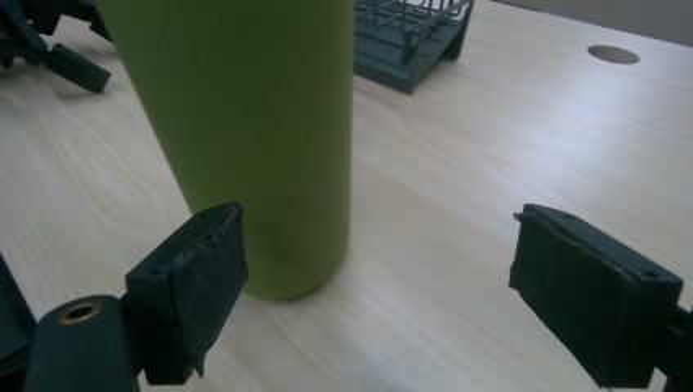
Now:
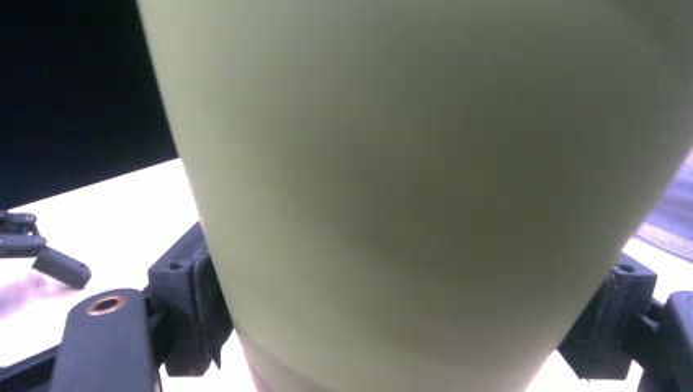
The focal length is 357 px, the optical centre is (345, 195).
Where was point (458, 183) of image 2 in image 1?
out of view
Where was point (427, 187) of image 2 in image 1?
out of view
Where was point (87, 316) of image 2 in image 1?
on the gripper
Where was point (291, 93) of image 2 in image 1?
out of view
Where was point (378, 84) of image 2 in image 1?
out of view
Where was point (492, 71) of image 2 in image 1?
out of view
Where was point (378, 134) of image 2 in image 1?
out of view
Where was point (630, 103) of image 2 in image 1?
out of view
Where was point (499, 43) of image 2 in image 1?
out of view
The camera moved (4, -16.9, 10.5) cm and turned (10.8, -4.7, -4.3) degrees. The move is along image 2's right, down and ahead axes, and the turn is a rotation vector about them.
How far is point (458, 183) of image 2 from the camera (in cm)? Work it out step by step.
In image 1: out of view, so can't triangulate
Depth ≈ 4.0 cm
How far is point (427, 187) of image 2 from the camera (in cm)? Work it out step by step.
In image 1: out of view, so can't triangulate
Depth ≈ 4.0 cm
